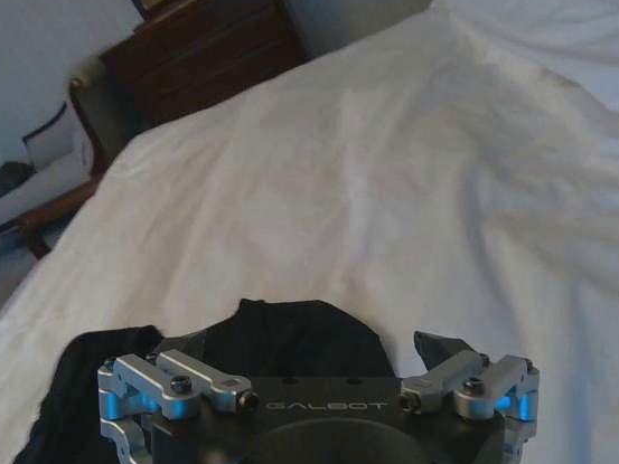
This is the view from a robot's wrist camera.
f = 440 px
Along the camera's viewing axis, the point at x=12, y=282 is 279 cm out.
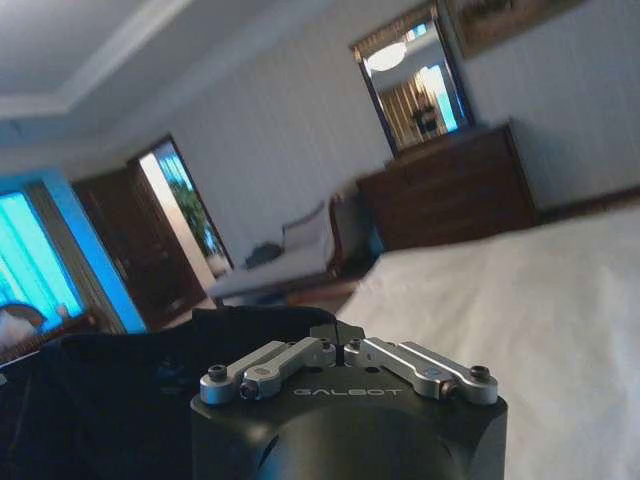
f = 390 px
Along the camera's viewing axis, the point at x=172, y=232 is 508 cm out.
